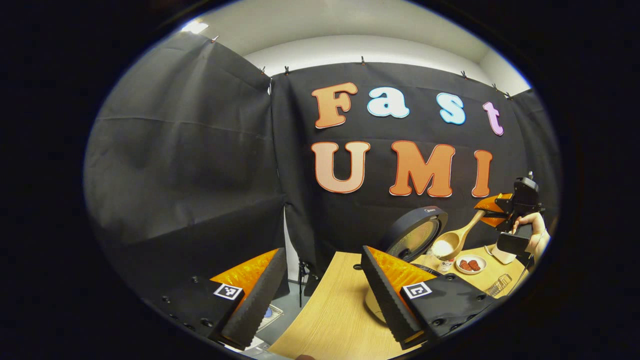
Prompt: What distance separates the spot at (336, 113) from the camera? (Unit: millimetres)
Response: Roughly 833 mm

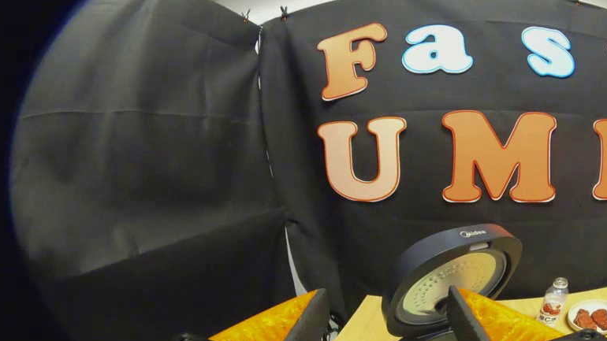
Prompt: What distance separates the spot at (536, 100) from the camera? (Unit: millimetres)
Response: Roughly 481 mm

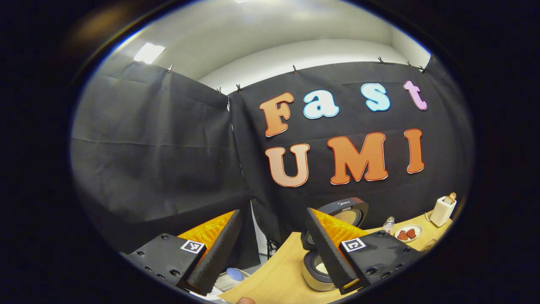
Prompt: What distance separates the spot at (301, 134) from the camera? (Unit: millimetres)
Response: Roughly 847 mm

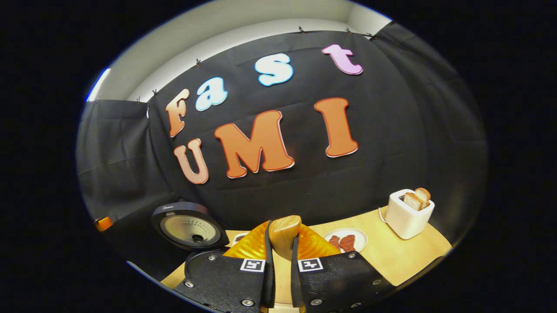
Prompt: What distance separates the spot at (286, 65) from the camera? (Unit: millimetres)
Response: Roughly 572 mm

